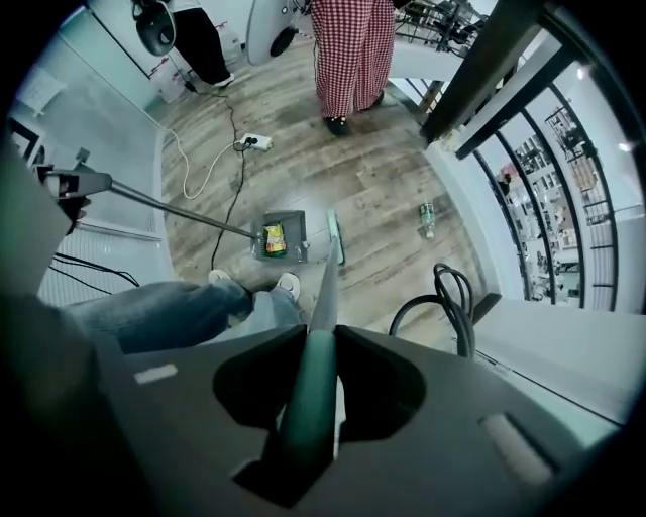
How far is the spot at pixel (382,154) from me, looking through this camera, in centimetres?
74.2 cm

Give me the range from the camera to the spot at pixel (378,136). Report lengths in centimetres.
75.1 cm

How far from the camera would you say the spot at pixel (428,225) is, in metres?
0.692 m

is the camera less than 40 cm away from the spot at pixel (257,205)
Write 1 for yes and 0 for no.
0

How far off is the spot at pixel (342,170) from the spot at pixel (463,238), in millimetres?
794 mm

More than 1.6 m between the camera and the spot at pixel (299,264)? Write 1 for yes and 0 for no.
0

